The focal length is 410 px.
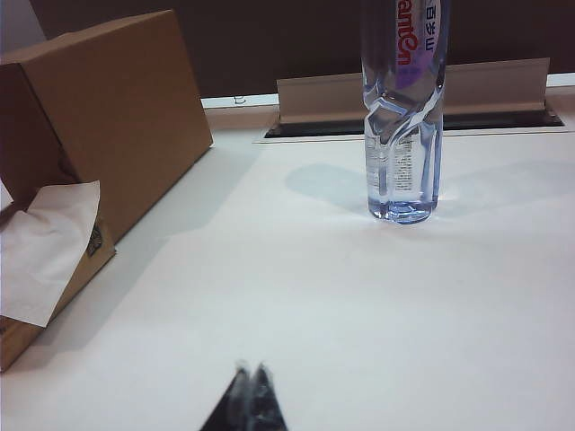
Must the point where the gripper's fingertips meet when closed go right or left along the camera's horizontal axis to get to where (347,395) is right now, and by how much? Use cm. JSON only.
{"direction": "right", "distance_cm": 4.0}

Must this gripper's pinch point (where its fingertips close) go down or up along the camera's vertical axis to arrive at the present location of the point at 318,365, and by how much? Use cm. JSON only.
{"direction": "down", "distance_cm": 5.6}

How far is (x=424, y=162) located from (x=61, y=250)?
0.954 feet

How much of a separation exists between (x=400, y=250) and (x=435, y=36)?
6.25 inches

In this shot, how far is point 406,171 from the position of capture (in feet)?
1.11

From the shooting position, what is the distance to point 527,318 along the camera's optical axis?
0.851ft

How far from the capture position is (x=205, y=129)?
545 mm

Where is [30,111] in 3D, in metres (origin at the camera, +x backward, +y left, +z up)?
(-0.322, 0.205, 0.080)

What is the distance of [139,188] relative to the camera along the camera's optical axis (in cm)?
42.0

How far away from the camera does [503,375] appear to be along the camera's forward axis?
23.0cm

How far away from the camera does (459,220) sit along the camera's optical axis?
354 mm

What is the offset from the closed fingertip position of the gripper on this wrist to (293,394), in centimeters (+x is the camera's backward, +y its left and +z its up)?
(-14.2, -0.9, -6.7)

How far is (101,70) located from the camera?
0.37m

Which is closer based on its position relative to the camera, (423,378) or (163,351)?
(423,378)

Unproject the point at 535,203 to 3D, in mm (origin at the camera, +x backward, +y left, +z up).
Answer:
(-359, -212, 10)

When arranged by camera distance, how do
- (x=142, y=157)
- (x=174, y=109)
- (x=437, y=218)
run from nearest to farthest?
(x=437, y=218)
(x=142, y=157)
(x=174, y=109)

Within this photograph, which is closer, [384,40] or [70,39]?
[384,40]

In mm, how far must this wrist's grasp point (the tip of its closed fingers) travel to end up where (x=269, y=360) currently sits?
173

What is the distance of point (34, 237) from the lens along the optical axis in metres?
0.30

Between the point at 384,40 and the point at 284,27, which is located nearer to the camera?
the point at 384,40

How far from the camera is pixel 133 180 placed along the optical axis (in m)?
0.41

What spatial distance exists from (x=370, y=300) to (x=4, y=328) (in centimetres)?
25.0

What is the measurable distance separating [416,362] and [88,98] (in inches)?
12.99

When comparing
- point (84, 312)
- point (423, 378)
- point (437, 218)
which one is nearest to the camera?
point (423, 378)

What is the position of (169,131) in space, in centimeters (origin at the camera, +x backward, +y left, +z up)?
(-46.6, 14.0, 9.4)

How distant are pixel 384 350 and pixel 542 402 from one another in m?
0.09

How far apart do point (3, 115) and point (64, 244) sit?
0.12 metres
